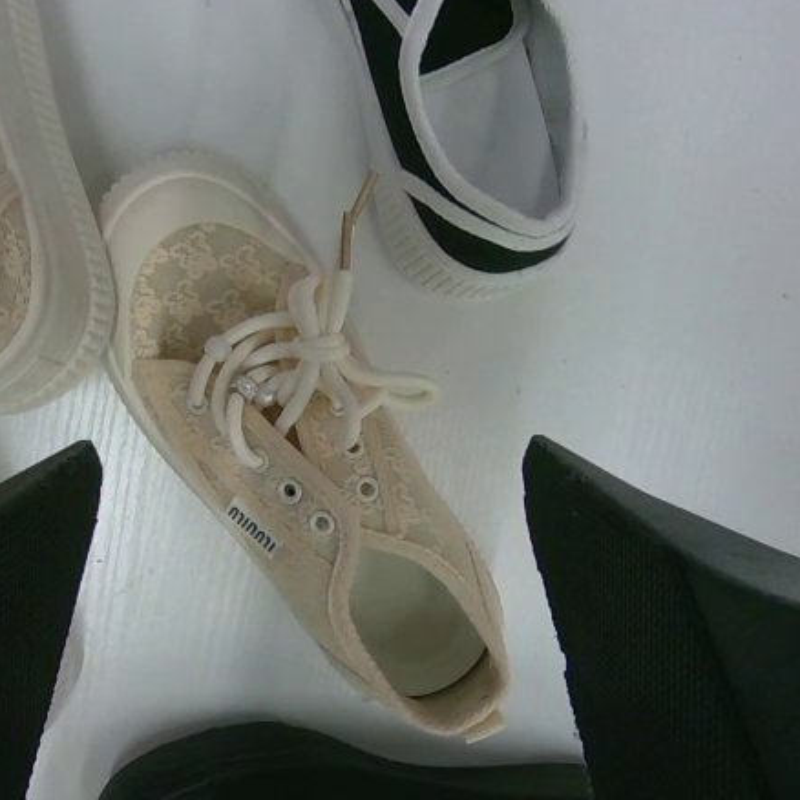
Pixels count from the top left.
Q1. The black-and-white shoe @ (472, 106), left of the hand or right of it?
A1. Right for the black-and-white shoe @ (472, 106).

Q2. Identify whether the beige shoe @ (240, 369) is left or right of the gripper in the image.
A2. The beige shoe @ (240, 369)? left.

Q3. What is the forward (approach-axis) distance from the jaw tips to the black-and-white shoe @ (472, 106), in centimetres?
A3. 18.9cm.

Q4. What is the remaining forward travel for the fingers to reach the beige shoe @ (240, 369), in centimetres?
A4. 8.2cm.

